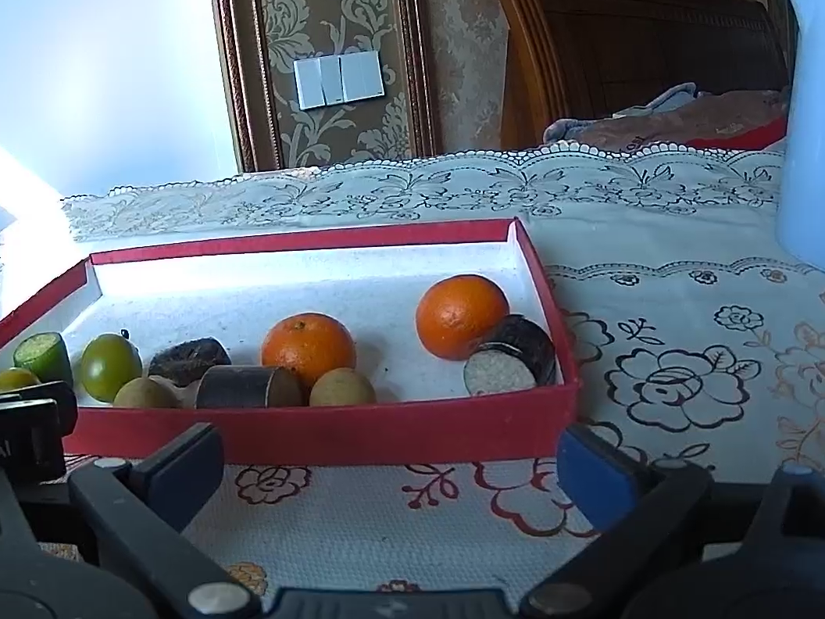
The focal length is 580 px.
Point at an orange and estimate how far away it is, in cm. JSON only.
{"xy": [461, 307], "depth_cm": 26.3}
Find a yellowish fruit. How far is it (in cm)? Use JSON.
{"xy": [344, 385], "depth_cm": 22.9}
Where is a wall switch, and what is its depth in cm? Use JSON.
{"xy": [361, 67], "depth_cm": 102.3}
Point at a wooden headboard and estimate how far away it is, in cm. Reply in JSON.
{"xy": [595, 43], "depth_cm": 128.2}
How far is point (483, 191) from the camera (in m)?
0.554
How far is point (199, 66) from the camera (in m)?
0.897
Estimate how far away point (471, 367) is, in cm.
23.2
